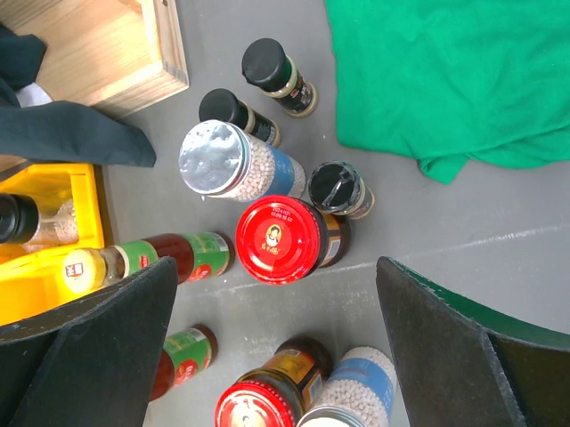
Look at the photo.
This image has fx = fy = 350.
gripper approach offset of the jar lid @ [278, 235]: 7.2 centimetres.
